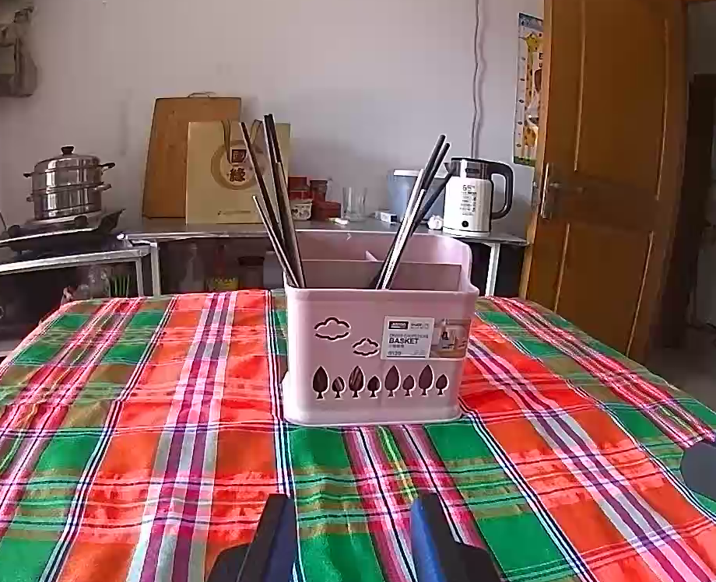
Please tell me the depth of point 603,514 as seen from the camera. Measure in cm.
Measured from the camera, point 603,514 is 26.4cm away.
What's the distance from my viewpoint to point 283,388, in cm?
Along the camera's viewing axis, point 283,388 is 41.3cm out.
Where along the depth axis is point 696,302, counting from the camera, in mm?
From where the picture was taken, point 696,302 is about 2994mm away.
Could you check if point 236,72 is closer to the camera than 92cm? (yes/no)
no
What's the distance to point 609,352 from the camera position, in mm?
The camera is separated from point 609,352 by 569mm.
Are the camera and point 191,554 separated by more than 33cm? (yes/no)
no
